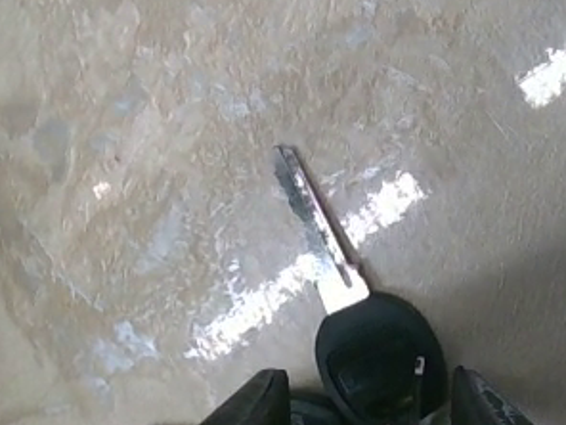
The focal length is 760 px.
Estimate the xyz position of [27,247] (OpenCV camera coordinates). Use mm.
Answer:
(-66, 10, 206)

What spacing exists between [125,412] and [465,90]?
0.122 metres

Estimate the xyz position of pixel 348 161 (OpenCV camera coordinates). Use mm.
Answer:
(14, -10, 154)

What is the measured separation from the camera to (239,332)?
0.175 metres

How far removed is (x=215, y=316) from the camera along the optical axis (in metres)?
0.178

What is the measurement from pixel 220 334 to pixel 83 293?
4.2 centimetres

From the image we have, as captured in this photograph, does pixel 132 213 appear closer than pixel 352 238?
No

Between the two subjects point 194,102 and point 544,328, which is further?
point 194,102

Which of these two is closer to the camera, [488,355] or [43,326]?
[488,355]

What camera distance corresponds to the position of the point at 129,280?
0.190 metres

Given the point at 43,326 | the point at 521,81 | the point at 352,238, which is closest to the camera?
the point at 521,81

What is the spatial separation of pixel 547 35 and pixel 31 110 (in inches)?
4.98

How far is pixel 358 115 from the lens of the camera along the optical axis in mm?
152

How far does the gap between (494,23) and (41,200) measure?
4.81 inches

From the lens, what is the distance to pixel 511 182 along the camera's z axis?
0.138 metres

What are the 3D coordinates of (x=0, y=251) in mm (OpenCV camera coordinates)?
(-75, 11, 212)

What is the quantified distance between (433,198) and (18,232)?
11.6 centimetres

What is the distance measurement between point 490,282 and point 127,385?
4.01 inches

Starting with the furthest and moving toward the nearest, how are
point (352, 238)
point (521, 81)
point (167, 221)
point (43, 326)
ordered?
1. point (43, 326)
2. point (167, 221)
3. point (352, 238)
4. point (521, 81)

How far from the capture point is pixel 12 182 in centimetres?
20.5

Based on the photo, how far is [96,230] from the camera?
0.633ft

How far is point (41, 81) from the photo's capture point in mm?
194

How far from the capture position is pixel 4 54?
19.8 cm
